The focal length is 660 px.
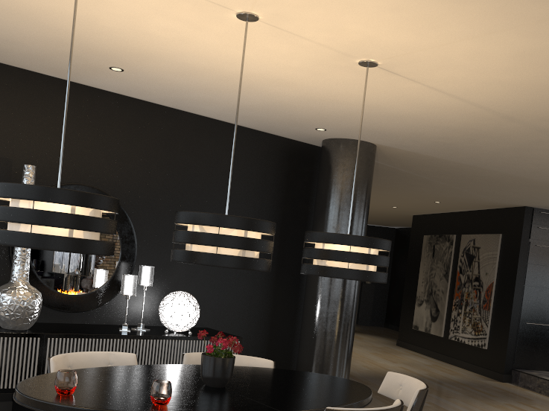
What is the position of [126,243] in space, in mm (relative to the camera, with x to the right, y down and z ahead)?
(-1288, 328, 5739)

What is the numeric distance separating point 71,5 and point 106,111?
1947mm

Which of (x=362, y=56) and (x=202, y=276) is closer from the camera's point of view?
(x=362, y=56)

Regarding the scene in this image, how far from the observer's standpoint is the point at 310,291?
21.4 feet

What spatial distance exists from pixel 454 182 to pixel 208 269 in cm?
386

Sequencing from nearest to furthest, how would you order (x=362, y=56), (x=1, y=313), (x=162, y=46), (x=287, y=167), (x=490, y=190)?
(x=362, y=56), (x=162, y=46), (x=1, y=313), (x=287, y=167), (x=490, y=190)

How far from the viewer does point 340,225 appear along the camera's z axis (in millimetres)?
6457

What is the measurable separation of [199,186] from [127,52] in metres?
1.90

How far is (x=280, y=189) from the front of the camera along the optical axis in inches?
267

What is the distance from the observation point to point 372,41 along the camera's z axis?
3.77 m

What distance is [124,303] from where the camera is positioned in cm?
575

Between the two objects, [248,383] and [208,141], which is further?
[208,141]

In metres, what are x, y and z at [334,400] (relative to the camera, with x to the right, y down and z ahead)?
(0.32, 1.04, 3.40)

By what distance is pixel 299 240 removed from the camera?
273 inches

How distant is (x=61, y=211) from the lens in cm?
281

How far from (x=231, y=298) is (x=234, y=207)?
35.3 inches

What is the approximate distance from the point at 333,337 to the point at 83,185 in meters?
2.74

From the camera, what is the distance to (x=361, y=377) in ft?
29.3

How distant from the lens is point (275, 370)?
13.7 ft

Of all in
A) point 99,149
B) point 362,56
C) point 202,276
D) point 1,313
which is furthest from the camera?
point 202,276

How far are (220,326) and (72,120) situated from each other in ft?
7.63

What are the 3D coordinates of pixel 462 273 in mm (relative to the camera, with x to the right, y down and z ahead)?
(3289, 1187, 11430)

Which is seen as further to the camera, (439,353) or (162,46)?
(439,353)
